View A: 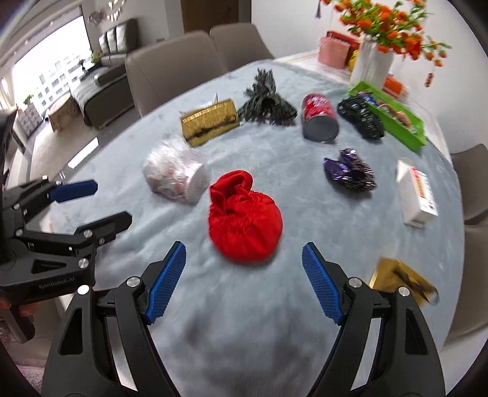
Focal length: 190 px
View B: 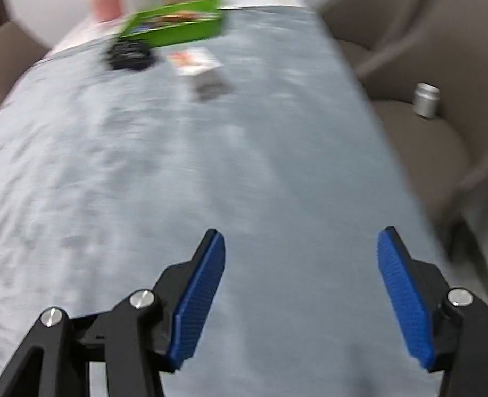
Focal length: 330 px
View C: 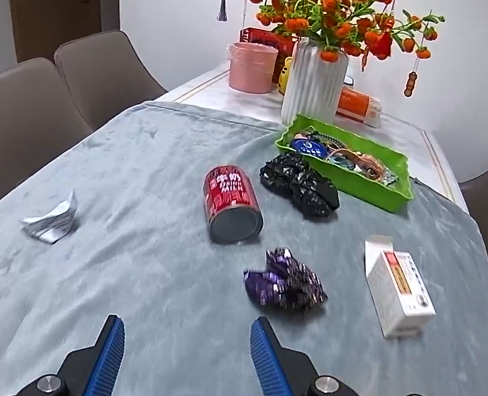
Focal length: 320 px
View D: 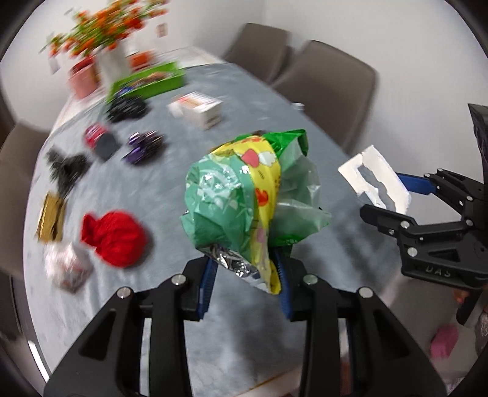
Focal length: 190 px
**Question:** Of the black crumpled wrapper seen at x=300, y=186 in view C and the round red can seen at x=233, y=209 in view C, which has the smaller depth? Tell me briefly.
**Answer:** That's the round red can.

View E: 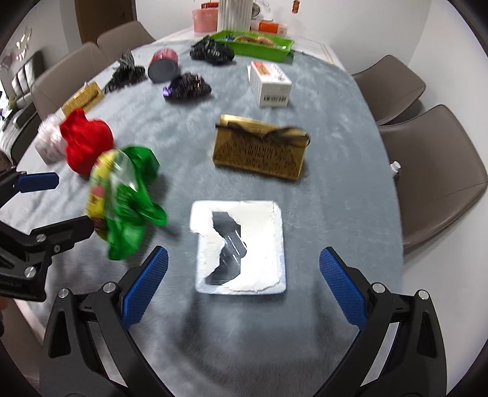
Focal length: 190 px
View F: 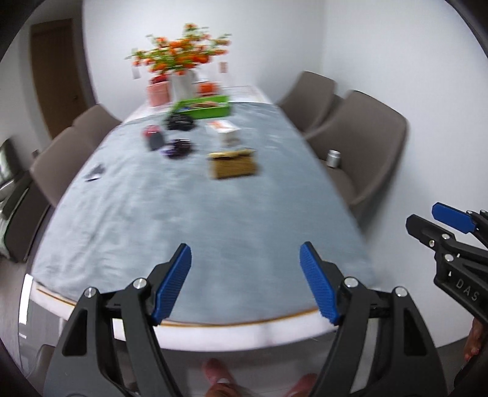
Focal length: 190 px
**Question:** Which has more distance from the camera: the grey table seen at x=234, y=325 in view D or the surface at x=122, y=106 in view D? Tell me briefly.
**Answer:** The surface at x=122, y=106 in view D is deeper.

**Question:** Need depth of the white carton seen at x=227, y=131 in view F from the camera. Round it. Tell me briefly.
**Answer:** Somewhere near 19 inches.

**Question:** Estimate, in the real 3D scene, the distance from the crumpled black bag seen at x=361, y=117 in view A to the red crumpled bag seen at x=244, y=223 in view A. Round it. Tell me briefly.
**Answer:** The distance is about 13 inches.

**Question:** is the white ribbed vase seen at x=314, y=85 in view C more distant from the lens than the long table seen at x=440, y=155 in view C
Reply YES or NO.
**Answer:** NO.

